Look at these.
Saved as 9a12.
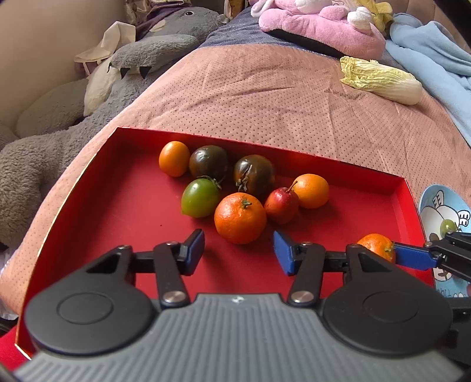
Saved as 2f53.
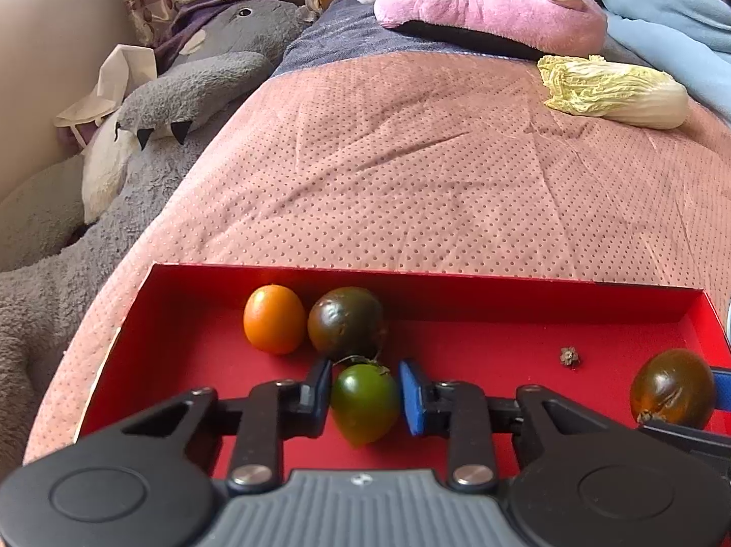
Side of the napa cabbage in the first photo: right.
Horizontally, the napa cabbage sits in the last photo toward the right.
